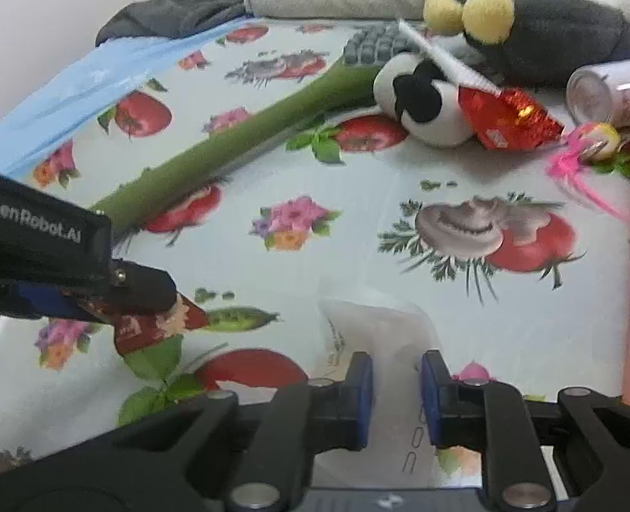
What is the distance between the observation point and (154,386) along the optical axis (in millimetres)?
233

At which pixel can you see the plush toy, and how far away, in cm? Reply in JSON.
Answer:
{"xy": [428, 106], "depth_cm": 31.5}

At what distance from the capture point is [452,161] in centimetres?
33.5

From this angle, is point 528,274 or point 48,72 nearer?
point 528,274

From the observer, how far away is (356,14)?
0.62 metres

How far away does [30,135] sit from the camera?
540mm

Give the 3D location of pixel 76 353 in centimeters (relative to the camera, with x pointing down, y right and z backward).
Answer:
(6.0, -15.2, -26.0)

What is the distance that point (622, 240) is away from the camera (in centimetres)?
24.4

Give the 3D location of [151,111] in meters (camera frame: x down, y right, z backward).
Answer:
(-0.153, -0.181, -0.465)

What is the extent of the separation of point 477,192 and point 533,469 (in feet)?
0.89

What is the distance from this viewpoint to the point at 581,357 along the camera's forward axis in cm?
19.6

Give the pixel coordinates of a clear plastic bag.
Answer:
(378, 327)

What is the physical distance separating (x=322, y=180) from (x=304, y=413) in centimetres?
27.6

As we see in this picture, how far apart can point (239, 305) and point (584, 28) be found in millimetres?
363

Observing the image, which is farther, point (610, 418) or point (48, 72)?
point (48, 72)

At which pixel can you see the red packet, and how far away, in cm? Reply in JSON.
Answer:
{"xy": [154, 322], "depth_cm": 20.7}

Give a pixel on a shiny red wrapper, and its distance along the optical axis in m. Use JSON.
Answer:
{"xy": [509, 118], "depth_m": 0.324}

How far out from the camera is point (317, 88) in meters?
0.41

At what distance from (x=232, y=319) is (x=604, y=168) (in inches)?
11.43

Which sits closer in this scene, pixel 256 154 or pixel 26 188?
pixel 26 188

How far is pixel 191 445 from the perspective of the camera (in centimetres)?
7.0
